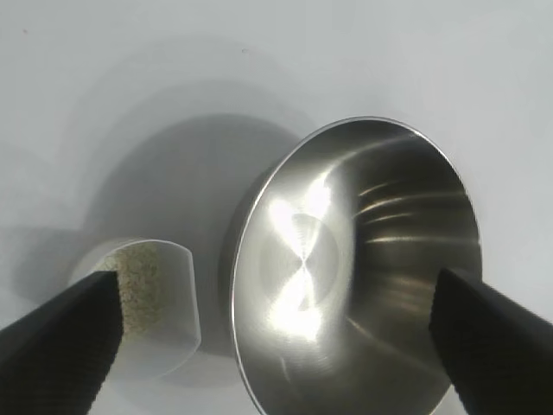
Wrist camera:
Operator: The spot at (491,320) — depth? Roughly is fine. Tell me briefly.
Robot: Depth: 4 inches.
Operator: The spot at (251,55) — depth? Roughly is fine. Tell me briefly.
Robot: Depth: 14 inches.
Operator: The spot at (282,225) — depth? Roughly is fine. Tell me briefly.
Robot: Depth: 14 inches.
Operator: The spot at (101,309) — depth? Roughly is fine. Tell me briefly.
Robot: Depth: 4 inches.
Operator: The spot at (163,222) — depth? Roughly is fine. Tell me briefly.
Robot: Depth: 13 inches.
Operator: The spot at (396,37) — depth? Roughly is fine. Tell me briefly.
Robot: Depth: 18 inches.
Operator: Less than 30 inches between the lens and the spot at (117,87)?
Robot: yep
